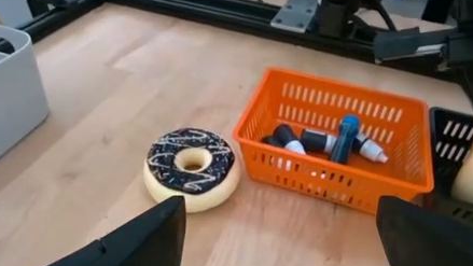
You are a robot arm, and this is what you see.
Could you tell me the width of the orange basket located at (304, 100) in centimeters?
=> 15.2 cm.
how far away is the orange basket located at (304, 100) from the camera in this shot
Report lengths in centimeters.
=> 35.2 cm.
